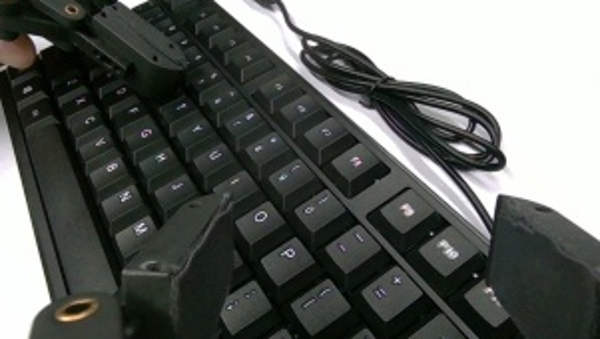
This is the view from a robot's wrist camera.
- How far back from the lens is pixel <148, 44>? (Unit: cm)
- approximately 19.6 centimeters
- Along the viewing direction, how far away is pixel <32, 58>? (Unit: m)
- approximately 0.220 meters
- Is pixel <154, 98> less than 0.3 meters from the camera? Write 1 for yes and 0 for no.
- 1
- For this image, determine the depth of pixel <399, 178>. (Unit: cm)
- approximately 15.3 centimeters
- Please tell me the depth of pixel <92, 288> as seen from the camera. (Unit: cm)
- approximately 14.2 centimeters
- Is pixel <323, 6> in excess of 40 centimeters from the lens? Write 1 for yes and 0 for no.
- 0
